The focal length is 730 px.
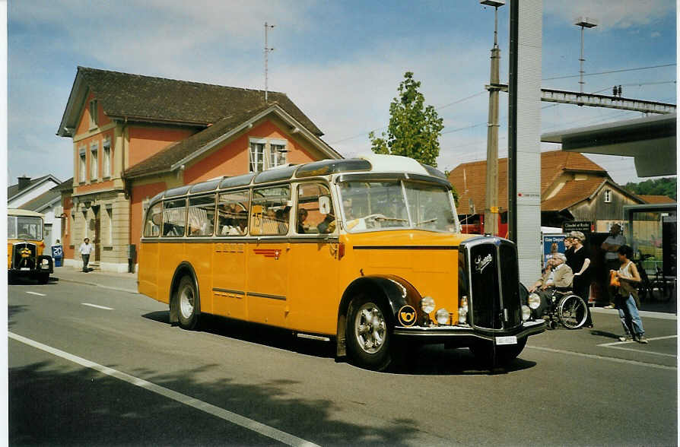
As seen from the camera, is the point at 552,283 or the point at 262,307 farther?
the point at 552,283

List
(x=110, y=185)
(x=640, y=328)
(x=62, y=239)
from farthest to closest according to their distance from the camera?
(x=62, y=239) > (x=110, y=185) > (x=640, y=328)

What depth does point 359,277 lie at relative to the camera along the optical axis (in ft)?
29.2

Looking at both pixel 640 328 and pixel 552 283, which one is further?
pixel 552 283

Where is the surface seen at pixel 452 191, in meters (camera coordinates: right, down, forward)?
(1.70, -0.49, 11.00)

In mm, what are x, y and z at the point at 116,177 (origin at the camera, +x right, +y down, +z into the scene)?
(-10791, -2224, 35312)

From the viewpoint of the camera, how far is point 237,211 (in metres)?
11.6

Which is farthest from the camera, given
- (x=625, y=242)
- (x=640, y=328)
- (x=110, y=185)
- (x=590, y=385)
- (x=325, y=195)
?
(x=110, y=185)

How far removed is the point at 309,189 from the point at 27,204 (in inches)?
1650

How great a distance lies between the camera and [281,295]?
1017 cm

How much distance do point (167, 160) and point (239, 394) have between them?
26.8 metres

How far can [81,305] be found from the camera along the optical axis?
17281 mm

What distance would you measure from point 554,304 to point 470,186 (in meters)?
35.7

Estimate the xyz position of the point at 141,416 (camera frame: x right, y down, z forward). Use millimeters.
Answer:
(-1672, 1627, 6141)

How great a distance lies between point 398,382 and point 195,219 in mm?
6288

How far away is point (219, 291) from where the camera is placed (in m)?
11.9

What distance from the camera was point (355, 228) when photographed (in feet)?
30.1

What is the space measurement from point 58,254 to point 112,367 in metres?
33.5

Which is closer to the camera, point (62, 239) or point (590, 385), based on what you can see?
point (590, 385)

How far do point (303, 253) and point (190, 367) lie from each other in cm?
215

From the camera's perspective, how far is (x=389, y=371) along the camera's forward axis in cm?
844

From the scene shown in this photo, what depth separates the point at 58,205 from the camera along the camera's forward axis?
51.7 meters

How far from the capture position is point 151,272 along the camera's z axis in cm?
1448
